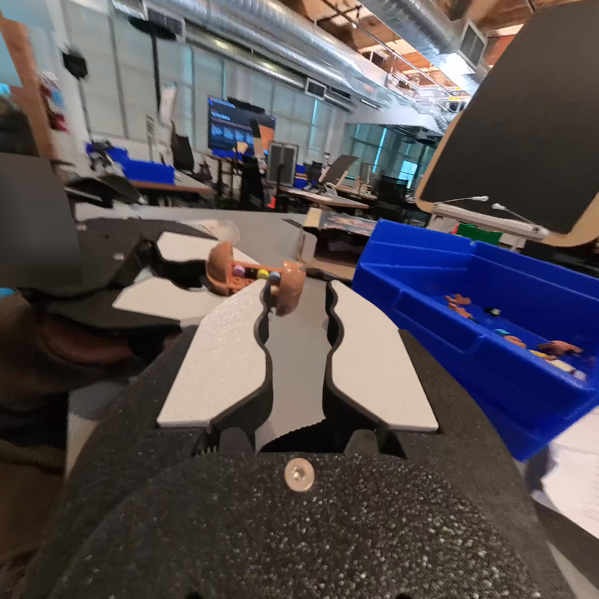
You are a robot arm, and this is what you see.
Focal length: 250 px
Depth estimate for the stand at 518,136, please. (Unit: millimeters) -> 494 millimeters.
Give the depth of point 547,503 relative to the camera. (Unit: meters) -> 0.169 meters.
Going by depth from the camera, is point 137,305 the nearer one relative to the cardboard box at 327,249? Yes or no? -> Yes.
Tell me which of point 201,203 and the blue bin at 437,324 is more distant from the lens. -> Point 201,203.
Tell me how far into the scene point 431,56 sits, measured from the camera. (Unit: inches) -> 137.3 inches.
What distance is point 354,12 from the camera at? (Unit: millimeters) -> 4226 millimeters.
